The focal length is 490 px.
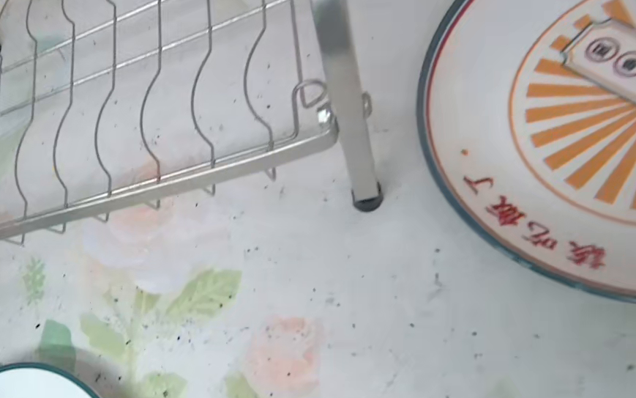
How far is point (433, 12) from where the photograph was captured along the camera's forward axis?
347 mm

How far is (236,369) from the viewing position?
276mm

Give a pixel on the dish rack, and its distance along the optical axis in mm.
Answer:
[110,62], 391 mm

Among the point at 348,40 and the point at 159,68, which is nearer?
the point at 348,40

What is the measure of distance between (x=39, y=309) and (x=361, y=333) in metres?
0.226

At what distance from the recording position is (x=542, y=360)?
25.9 cm

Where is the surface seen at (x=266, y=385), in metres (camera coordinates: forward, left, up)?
(0.271, 0.028, -0.098)

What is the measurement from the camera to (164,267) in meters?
0.311

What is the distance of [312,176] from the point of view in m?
0.317

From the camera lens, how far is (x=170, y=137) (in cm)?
35.0

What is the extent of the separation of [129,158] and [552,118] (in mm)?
251

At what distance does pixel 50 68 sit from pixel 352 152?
30.0 centimetres

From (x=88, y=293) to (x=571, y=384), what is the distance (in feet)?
0.900

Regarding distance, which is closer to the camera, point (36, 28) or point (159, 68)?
point (159, 68)

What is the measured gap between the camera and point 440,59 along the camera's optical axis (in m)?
0.308

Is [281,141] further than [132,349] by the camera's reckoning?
Yes

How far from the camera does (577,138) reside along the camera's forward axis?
29.5cm

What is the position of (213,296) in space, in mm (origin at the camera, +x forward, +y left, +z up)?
(297, 64, -56)
